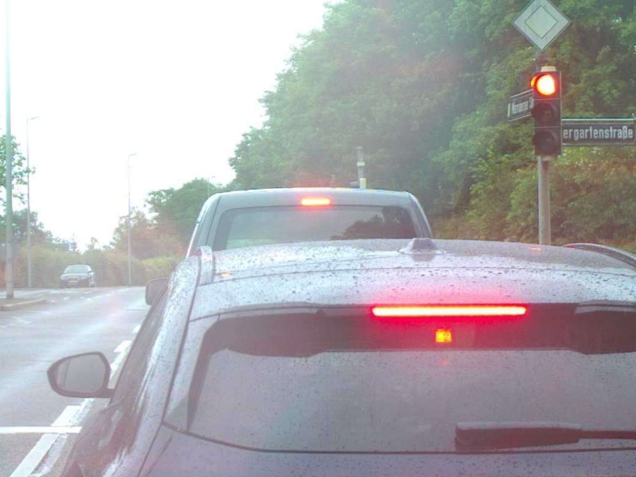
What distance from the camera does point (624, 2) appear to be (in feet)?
198

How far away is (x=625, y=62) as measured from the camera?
191 feet

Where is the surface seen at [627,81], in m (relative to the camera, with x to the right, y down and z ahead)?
(8.50, -4.29, 57.49)

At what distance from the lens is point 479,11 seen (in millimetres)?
61887

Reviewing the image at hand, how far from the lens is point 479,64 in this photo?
2621 inches

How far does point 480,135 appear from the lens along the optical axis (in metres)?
60.1

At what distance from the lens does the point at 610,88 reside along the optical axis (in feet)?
189

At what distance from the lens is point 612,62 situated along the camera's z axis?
195 ft

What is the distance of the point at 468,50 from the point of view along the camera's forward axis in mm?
65247

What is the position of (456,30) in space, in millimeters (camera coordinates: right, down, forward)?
(4293, -6399, 64609)

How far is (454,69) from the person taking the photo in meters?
65.3
